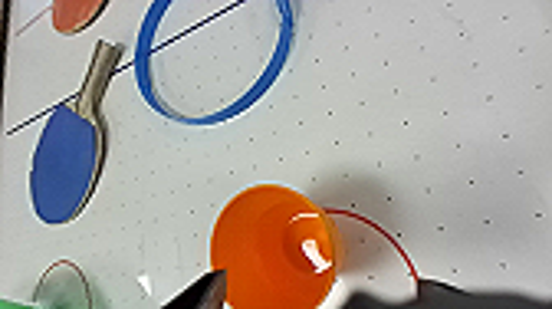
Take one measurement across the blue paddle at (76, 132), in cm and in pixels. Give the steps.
Physical span ≈ 25.0 cm
Edges: (47, 221), (106, 44)
Span in the image = √((106 - 47)² + (221 - 44)²) = 187 px
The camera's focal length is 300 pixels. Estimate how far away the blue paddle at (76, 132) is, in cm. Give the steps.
Distance from the camera = focal length × physical span / span in the image = 300 × 25.0 / 187 = 40.1 cm
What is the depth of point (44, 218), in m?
0.402
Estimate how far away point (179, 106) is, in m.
0.331
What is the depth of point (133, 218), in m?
0.334
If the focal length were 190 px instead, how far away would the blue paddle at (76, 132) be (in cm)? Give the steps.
Distance from the camera = focal length × physical span / span in the image = 190 × 25.0 / 187 = 25.4 cm
